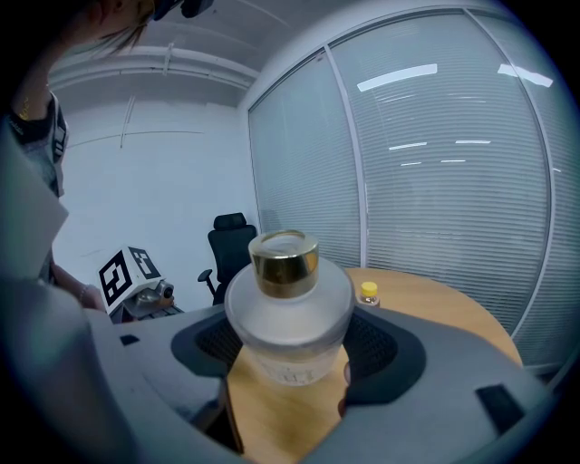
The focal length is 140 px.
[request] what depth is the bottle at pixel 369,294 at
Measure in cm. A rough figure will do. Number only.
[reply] 29
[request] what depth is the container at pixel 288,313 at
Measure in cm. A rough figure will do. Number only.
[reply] 5
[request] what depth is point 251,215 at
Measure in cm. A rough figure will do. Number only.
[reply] 151
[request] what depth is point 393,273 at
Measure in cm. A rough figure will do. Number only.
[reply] 62
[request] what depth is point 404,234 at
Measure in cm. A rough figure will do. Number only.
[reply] 59
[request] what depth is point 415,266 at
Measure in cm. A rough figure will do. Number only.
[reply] 57
